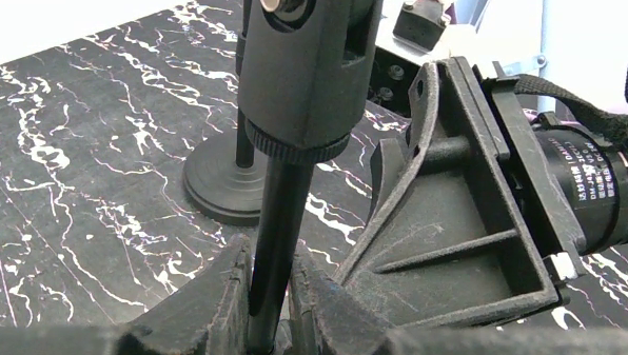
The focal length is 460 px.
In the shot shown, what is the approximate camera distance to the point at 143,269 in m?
0.344

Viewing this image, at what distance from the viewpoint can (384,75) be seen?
0.796ft

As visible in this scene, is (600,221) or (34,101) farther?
(34,101)

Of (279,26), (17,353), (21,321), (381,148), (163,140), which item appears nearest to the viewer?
(17,353)

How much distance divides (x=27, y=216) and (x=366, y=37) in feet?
1.245

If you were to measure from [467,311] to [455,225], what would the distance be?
0.104 feet

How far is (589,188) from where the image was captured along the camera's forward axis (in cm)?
18.0

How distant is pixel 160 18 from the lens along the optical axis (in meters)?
0.632

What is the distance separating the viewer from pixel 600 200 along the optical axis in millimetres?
181

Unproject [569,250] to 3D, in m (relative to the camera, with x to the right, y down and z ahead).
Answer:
(0.084, 0.024, 0.157)

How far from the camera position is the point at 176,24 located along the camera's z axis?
2.051 feet

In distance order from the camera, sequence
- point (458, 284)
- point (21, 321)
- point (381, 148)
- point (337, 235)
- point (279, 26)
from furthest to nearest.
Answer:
point (337, 235) > point (21, 321) > point (381, 148) > point (458, 284) > point (279, 26)

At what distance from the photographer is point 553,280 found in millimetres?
154

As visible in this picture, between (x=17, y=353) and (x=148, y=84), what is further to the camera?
(x=148, y=84)

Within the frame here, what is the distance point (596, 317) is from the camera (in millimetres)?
384

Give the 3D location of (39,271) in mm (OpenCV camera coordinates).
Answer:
(-209, 71, 327)

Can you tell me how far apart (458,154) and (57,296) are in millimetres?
296

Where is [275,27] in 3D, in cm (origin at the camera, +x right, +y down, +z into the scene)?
(-0.6, -2.5, 7.6)

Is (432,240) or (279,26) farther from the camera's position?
(432,240)

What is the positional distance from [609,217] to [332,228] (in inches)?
9.66

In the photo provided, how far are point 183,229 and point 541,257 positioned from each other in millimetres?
285

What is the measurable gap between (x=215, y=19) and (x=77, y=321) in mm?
478

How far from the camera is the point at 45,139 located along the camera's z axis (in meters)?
0.428
